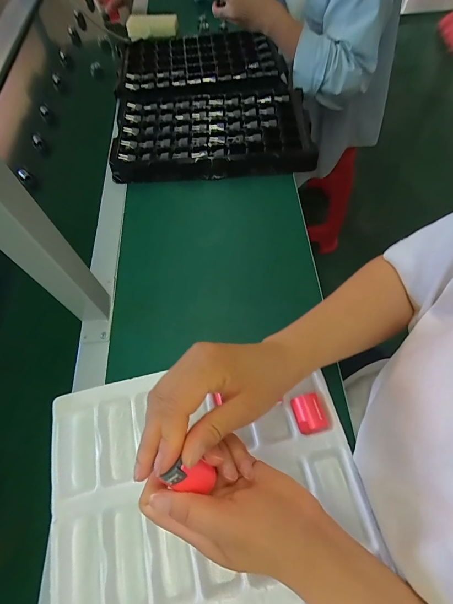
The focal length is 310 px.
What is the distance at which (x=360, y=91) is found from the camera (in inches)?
27.07

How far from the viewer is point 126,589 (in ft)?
1.008

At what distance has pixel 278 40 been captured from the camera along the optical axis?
2.197 feet

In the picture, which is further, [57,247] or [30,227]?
[57,247]

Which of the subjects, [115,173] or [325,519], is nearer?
[325,519]

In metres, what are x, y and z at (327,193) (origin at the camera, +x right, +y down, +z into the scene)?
(0.403, -0.431, 1.247)

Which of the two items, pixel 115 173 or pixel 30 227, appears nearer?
pixel 30 227

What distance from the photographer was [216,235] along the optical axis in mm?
546

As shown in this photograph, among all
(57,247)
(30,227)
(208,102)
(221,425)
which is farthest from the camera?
(208,102)

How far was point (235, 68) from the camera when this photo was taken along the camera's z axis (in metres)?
0.704

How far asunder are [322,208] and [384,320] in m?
1.083

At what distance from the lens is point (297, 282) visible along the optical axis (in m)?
0.555

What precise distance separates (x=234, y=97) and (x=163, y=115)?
15.0 centimetres

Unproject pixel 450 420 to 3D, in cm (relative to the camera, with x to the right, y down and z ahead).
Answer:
(15.1, 8.0, 21.1)

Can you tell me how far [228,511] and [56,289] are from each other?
0.294 m

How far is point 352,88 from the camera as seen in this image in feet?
2.264

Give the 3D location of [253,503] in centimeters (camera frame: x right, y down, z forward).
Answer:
(1.8, 13.4, 20.9)

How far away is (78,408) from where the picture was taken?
37.6 centimetres

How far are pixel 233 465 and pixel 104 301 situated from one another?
0.280 meters

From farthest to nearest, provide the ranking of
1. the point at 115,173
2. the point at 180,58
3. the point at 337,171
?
the point at 337,171 > the point at 180,58 > the point at 115,173

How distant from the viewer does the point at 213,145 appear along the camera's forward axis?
58.1 centimetres

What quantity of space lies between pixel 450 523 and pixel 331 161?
108.0 centimetres

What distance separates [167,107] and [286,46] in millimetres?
283
